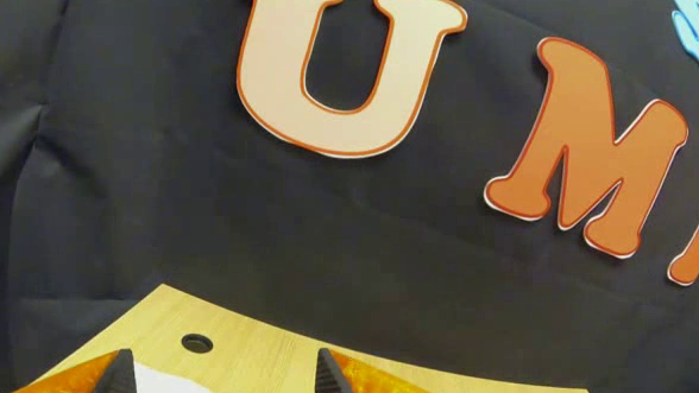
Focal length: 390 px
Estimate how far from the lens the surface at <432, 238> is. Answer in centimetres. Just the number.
56.3

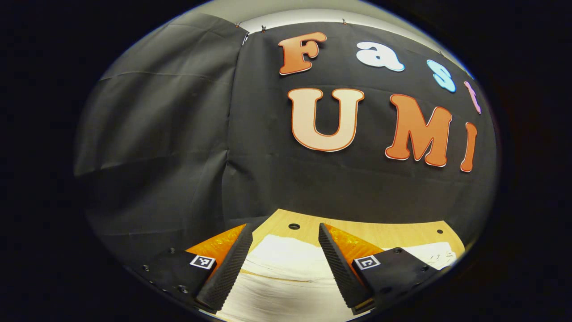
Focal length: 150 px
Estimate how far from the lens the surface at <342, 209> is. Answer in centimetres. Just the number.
64.7

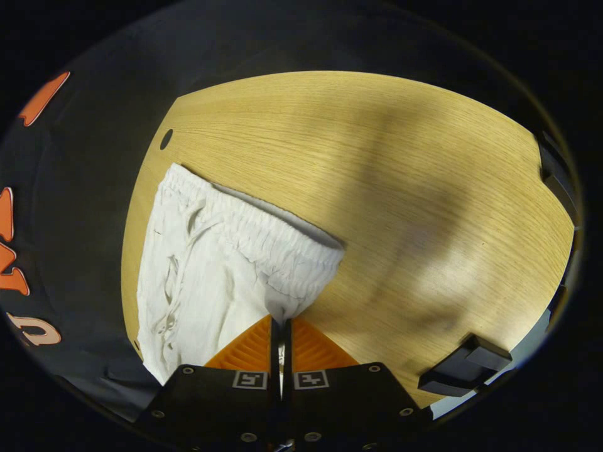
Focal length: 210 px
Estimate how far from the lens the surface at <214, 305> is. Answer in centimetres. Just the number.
17.6

